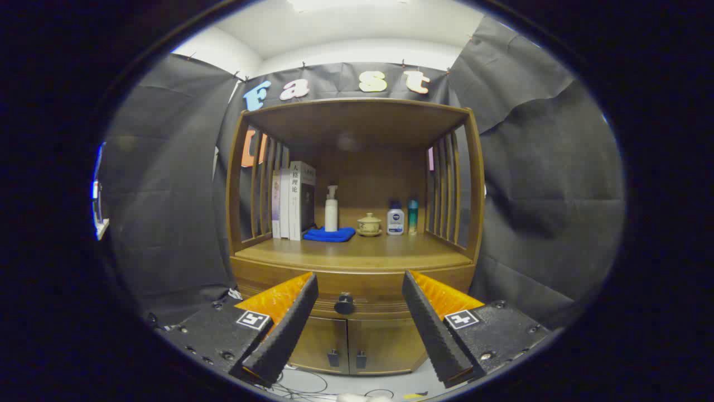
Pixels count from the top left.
Q1. I need the actual distance from the slim teal bottle @ (412,216) to the folded blue cloth @ (329,234), not the on-screen one.
(A) 0.312 metres (B) 0.512 metres
A1. A

Q2. distance from camera to the drawer @ (362,293)?
(A) 0.078 metres (B) 0.196 metres (C) 0.311 metres (D) 0.124 metres
A2. C

Q3. Estimate how far from the lens the countertop @ (357,254) is.
(A) 0.857 metres (B) 0.096 metres (C) 0.413 metres (D) 0.199 metres
A3. C

Q4. Could you tell me how far apart the drawer @ (362,293) and the surface at (353,84) really are?
(A) 0.224 metres (B) 0.405 metres (C) 0.732 metres (D) 1.324 metres
A4. D

Q5. Find the depth of the slim teal bottle @ (412,216).
(A) 0.650 metres (B) 0.381 metres (C) 0.223 metres
A5. A

Q6. Is it the folded blue cloth @ (329,234) or the white pump bottle @ (331,209) that's closer to the camera?
(A) the white pump bottle (B) the folded blue cloth
A6. B

Q7. I need to know if the wooden cabinet @ (357,335) is closer than 0.8 metres to the camera.
(A) Yes (B) No
A7. A

Q8. Please report the distance between the lens and the small lidded cup @ (368,224).
(A) 0.597 metres (B) 0.322 metres (C) 2.061 metres (D) 1.110 metres
A8. A

